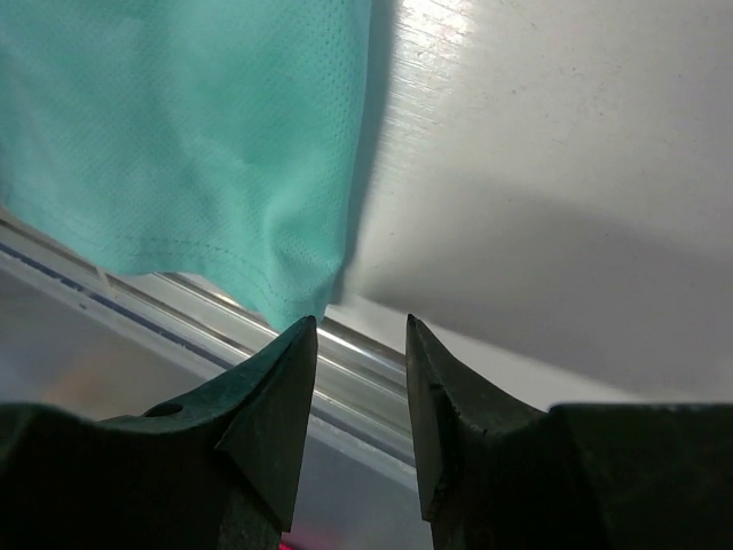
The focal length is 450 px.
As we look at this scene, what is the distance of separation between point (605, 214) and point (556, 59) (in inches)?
1.52

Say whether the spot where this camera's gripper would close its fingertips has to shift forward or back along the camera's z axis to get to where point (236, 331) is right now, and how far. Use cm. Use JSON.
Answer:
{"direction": "forward", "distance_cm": 6.4}

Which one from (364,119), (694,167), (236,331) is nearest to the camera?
(694,167)

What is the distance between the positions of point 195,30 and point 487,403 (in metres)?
0.117

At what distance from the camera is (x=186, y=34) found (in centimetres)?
12.0

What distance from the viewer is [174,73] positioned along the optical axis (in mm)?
129

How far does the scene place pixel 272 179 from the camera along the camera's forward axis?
137 millimetres

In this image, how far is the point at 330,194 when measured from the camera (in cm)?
13.0

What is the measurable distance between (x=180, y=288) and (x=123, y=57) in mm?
109

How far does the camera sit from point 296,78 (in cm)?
11.3

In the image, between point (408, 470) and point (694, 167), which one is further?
point (408, 470)

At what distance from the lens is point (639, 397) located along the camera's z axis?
13.7cm

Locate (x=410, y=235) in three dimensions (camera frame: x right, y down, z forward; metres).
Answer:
(0.011, -0.011, 0.137)

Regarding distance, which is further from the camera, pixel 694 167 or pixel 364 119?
pixel 364 119

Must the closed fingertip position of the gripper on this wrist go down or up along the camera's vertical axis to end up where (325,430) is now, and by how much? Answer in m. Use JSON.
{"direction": "down", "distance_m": 0.063}

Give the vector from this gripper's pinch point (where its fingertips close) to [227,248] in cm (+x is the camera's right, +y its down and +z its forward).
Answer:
(-4.8, -2.7, 1.3)

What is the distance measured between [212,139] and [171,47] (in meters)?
0.027

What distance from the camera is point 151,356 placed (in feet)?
0.886

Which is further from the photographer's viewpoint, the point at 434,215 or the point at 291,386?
the point at 434,215

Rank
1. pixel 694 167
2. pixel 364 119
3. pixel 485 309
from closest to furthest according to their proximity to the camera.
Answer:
1. pixel 694 167
2. pixel 364 119
3. pixel 485 309

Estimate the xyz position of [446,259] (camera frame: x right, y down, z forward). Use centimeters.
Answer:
(2.1, -0.4, 13.7)

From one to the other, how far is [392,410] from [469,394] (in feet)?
0.396

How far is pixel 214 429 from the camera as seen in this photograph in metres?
0.062

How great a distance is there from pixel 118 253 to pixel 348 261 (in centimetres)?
8.3

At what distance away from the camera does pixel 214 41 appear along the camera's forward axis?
0.117 meters

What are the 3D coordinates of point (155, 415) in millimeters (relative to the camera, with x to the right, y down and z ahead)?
(-36, 23, 73)

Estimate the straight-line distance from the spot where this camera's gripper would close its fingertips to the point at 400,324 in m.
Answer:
0.020
